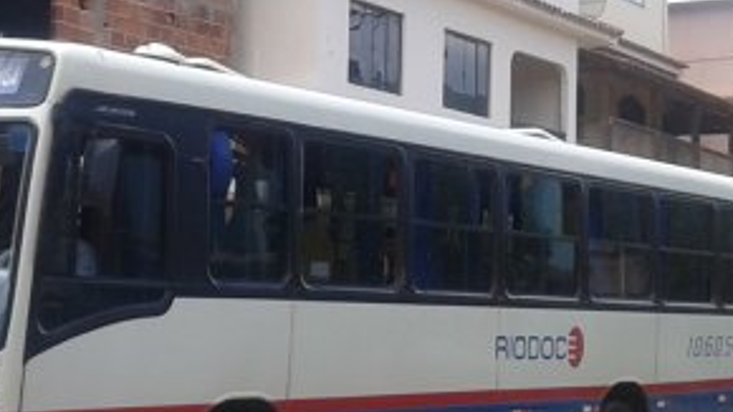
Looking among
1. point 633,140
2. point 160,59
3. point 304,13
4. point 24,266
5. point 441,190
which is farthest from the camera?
point 633,140

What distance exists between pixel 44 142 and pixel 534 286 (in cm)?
533

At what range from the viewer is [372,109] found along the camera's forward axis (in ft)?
34.8

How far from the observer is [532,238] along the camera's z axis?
40.3ft

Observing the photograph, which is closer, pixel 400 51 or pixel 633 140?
pixel 400 51

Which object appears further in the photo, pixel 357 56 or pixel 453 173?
pixel 357 56

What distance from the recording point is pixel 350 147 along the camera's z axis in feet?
33.7

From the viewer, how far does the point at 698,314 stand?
14.8 metres

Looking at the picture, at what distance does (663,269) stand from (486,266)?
3.13 metres

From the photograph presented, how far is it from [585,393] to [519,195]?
6.37 feet

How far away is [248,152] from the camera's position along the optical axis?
9.43 metres

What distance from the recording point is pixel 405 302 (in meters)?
10.7

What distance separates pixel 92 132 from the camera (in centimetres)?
828

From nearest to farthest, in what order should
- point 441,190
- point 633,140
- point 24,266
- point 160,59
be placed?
point 24,266 < point 160,59 < point 441,190 < point 633,140

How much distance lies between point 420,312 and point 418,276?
0.25 m

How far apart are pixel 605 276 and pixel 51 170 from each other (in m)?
6.47

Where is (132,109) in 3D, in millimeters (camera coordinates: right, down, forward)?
(-1282, -526, 8553)

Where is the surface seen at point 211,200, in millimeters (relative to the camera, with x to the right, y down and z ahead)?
(-904, -29, 9055)

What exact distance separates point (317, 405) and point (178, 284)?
60.9 inches

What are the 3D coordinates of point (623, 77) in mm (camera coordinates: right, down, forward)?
(5646, -2829, 34684)

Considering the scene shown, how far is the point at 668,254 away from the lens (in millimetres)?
14361

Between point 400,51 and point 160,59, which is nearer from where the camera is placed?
point 160,59

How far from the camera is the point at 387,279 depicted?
34.8 feet
